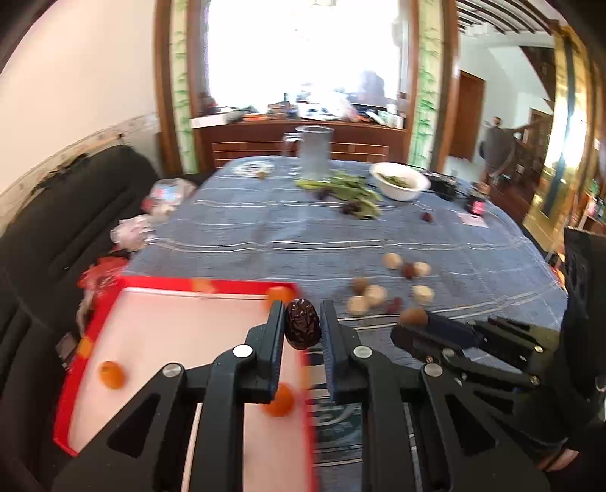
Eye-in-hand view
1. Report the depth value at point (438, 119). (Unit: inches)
Approx. 41.7 in.
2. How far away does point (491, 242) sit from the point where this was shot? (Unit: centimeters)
Approx. 40.5 cm.
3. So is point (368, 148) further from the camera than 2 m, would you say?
No.
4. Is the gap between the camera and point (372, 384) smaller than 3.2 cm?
No.
